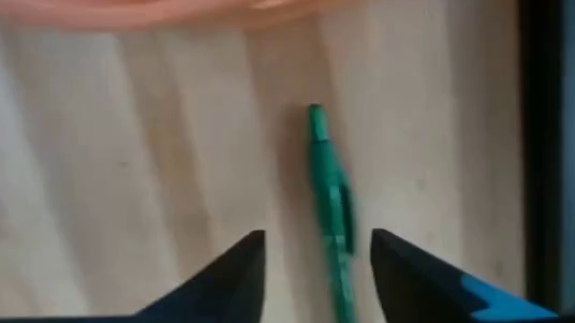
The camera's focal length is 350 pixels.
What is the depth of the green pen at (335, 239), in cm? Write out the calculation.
Actual span ≈ 1.3 cm
Opposite edges: (322, 242), (354, 237)
Span in pixels = √((354 - 322)² + (242 - 237)²) = 32 px
Distance = focal length · actual span / span in pixels = 350 · 1.3 / 32 = 14.2 cm
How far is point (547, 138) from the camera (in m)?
0.13
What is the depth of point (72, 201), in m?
0.14
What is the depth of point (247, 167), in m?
0.14
